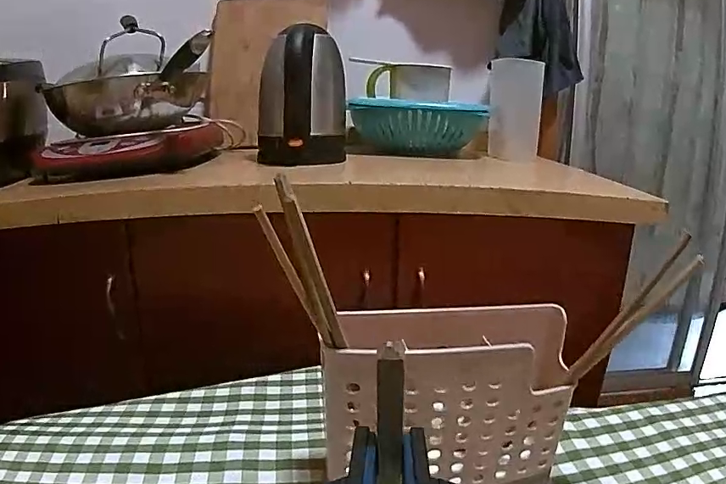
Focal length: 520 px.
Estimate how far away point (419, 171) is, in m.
0.776
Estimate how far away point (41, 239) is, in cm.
62.0
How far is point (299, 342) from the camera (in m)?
0.734
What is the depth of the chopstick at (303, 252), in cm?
31.1
